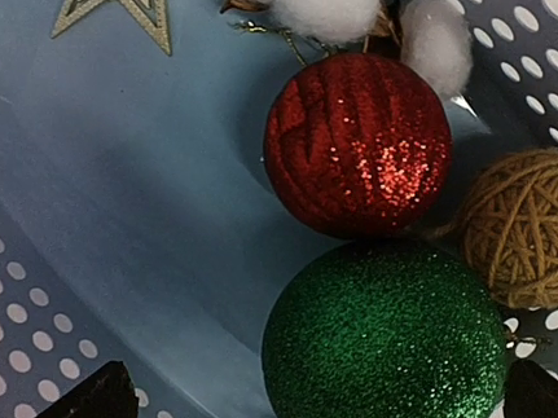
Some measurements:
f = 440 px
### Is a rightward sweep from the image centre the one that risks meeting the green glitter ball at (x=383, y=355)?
Yes.

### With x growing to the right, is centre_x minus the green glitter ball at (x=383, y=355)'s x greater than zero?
No.

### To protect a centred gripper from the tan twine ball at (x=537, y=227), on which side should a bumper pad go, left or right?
Right.

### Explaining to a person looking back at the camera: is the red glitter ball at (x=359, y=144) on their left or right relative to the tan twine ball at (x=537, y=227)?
Right.

